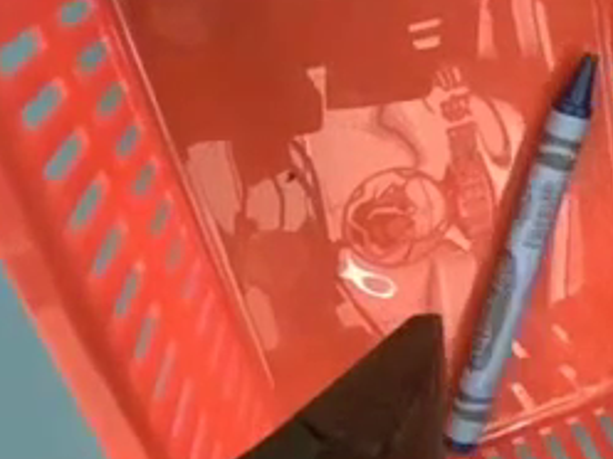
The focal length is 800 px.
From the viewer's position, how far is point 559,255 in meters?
0.170

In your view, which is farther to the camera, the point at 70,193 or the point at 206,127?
the point at 206,127

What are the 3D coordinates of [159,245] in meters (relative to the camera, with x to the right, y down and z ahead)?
(-0.022, 0.003, 0.135)

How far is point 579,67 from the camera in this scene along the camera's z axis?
15.2cm

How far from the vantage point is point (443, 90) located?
15.2 cm

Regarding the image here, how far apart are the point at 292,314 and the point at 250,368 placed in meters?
0.014

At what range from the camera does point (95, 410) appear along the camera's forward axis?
108 millimetres

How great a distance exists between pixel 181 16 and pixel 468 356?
9.1 centimetres

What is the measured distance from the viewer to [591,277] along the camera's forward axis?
0.567 feet

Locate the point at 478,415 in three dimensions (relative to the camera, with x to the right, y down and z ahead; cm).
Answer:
(3.8, 4.2, 17.7)

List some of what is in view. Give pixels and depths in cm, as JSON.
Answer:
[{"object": "red basket", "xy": [3, 107], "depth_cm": 9.8}]

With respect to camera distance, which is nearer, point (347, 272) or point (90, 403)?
point (90, 403)

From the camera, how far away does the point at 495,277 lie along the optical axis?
167 mm

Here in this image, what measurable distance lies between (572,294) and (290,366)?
6.4 cm

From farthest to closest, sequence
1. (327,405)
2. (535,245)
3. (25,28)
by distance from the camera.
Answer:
1. (535,245)
2. (25,28)
3. (327,405)

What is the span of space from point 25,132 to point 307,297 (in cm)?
7.7

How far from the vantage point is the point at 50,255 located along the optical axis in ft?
0.329

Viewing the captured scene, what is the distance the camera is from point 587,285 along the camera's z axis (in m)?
0.173
